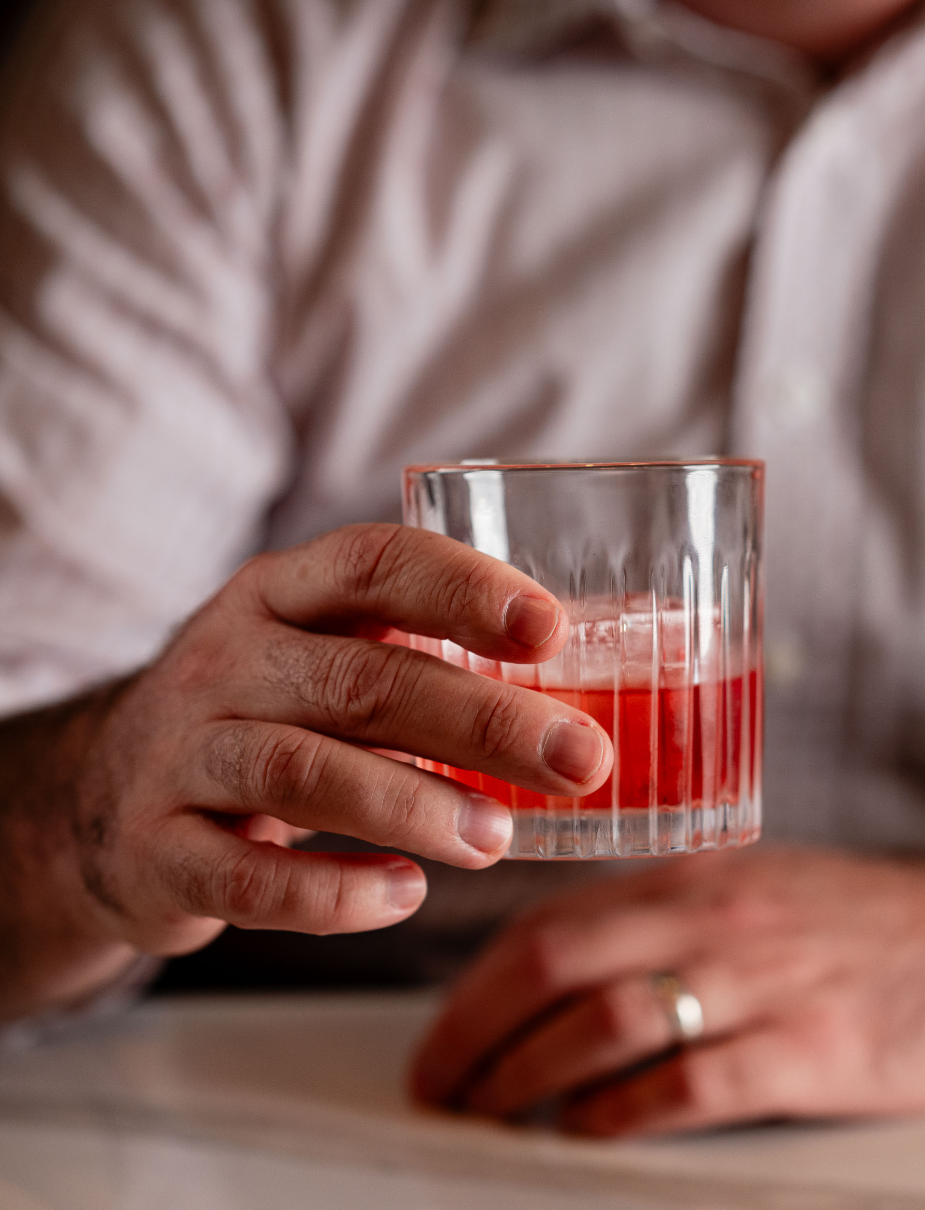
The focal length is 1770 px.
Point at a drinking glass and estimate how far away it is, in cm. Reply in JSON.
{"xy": [626, 640], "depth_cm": 40.6}
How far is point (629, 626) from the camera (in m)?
0.406
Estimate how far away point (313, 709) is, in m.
0.405
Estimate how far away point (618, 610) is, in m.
0.404
